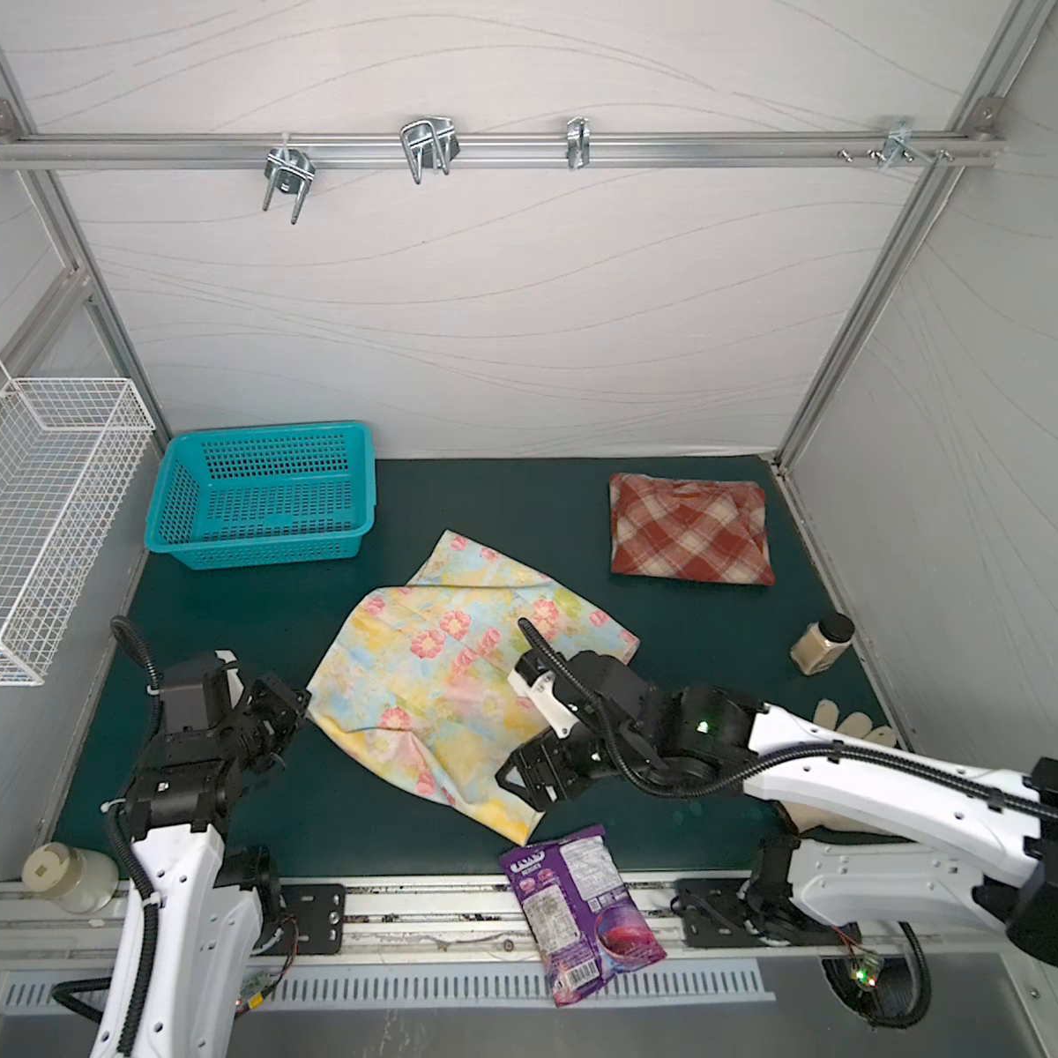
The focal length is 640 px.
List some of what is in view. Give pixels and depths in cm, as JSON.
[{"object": "red plaid skirt", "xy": [693, 528], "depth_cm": 110.3}, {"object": "small jar black lid", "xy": [825, 641], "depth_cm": 90.3}, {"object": "purple snack bag", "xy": [586, 923], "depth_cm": 72.5}, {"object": "teal plastic basket", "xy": [298, 494], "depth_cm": 118.8}]
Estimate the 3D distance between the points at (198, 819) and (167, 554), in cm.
57.4
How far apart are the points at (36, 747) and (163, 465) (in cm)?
46.1
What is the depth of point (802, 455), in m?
1.248
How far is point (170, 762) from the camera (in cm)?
59.9
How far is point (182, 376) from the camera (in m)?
1.128
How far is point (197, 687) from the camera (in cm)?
59.9
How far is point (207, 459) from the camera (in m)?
1.161
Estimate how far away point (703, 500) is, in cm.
113.7
